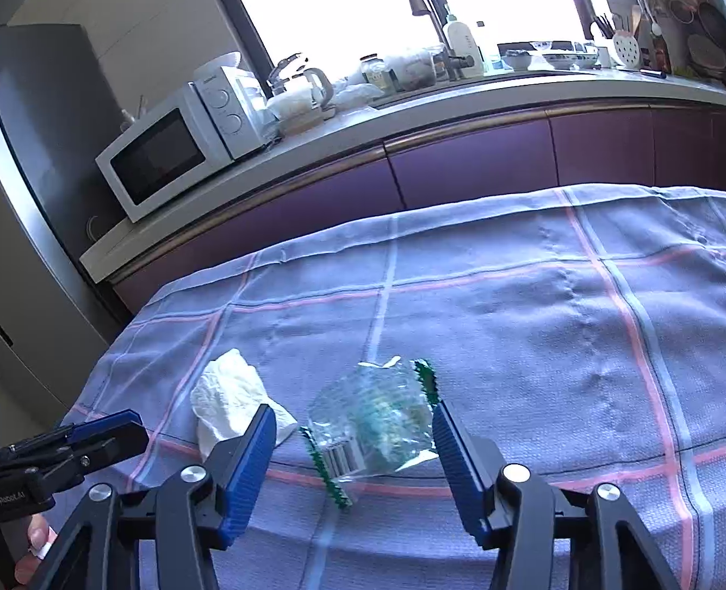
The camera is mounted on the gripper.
| camera-to-spot at (391, 467) distance (mm) | 133 |
| distance to the spot at (336, 163) minus distance to the spot at (312, 477) (mm) | 419 |
| lens-to-spot at (509, 370) distance (mm) | 164 |
| viewer distance to the spot at (511, 477) (mm) | 68 |
